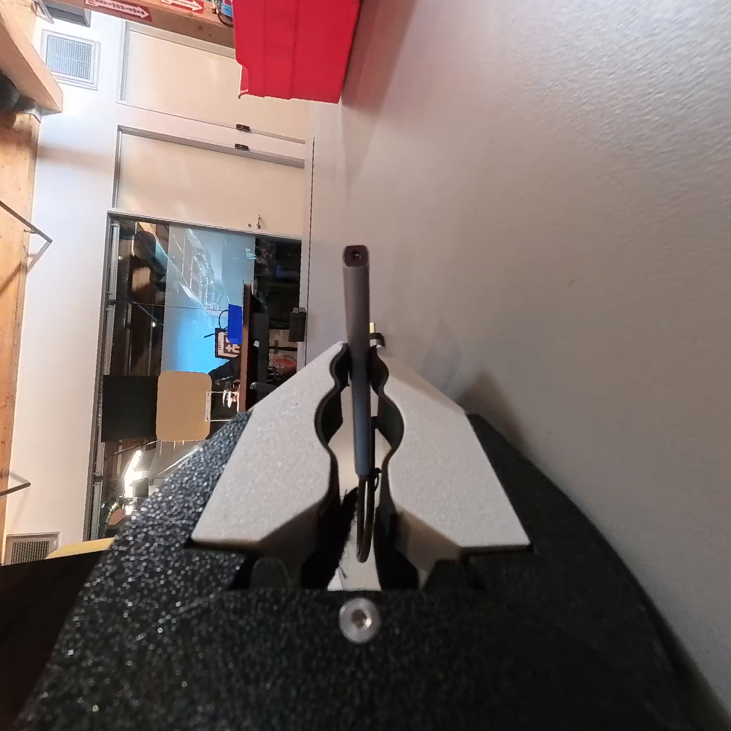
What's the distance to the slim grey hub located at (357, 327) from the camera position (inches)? 4.8
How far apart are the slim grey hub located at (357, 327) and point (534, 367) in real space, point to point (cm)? 5.9
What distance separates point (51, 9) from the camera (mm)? 3646
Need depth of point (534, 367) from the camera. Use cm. 8.9
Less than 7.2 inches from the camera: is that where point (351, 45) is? no
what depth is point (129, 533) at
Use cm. 6.2
